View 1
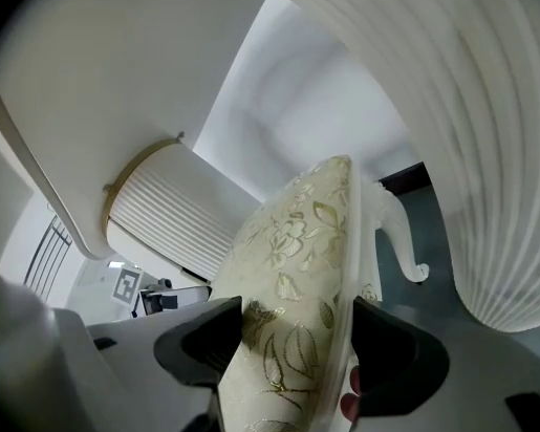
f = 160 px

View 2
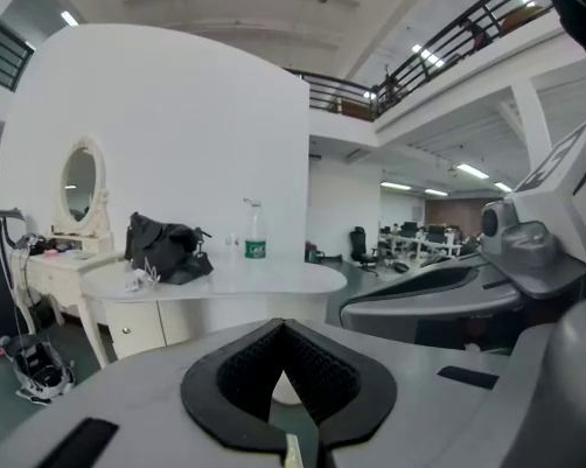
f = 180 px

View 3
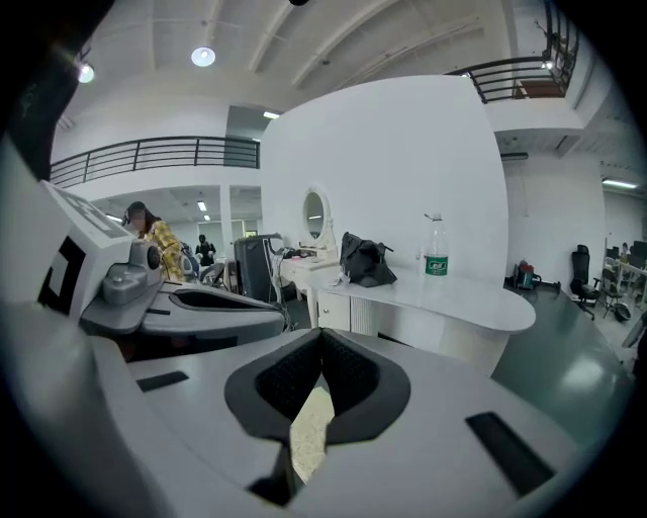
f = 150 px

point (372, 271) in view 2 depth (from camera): 381.3 cm.
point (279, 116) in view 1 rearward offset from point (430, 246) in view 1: 20.4 cm.
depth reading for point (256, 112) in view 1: 53.2 cm.
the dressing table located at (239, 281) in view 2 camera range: 65.6 cm.
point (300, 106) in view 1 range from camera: 45.1 cm.
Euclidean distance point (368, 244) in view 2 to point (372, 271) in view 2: 65.8 cm.
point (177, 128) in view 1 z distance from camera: 42.4 cm.
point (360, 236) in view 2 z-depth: 388.2 cm.
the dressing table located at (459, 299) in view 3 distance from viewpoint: 45.0 cm.
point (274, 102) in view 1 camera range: 47.5 cm.
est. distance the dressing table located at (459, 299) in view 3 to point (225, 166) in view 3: 454.9 cm.
